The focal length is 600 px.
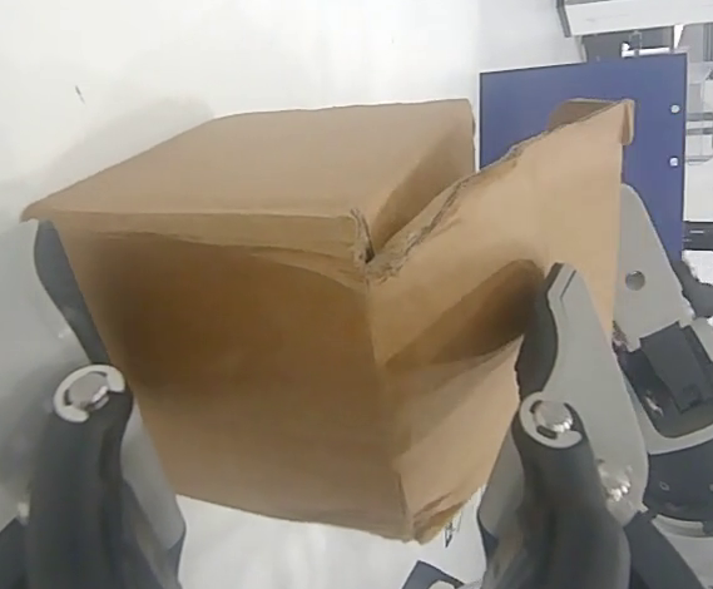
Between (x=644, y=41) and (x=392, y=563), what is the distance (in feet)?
21.541

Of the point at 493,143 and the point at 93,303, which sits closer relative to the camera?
the point at 93,303

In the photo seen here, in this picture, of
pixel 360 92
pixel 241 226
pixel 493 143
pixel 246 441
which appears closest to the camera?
pixel 241 226

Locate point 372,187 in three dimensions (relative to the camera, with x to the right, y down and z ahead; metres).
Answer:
(0.003, -0.019, 0.106)

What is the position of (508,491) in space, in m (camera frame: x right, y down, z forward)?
(0.024, 0.031, 0.095)

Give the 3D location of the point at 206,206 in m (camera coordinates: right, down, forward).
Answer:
(-0.026, -0.016, 0.104)

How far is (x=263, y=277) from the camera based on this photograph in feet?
0.335

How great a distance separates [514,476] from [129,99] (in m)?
0.133

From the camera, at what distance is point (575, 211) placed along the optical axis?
0.139m

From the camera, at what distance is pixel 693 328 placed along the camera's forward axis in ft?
0.646

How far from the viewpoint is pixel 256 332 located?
0.109 meters

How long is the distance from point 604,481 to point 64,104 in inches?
5.41

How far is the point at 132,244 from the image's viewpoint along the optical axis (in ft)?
0.351

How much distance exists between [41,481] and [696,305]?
0.644 ft

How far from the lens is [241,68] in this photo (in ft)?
0.670

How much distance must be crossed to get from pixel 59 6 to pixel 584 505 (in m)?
0.149

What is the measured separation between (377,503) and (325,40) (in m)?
0.209

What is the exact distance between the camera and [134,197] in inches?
4.48

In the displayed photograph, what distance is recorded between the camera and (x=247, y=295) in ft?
0.344

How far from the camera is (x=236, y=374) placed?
115mm

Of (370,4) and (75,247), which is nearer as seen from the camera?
(75,247)

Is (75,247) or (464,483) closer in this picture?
(75,247)

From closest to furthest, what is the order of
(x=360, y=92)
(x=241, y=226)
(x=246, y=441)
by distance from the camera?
1. (x=241, y=226)
2. (x=246, y=441)
3. (x=360, y=92)
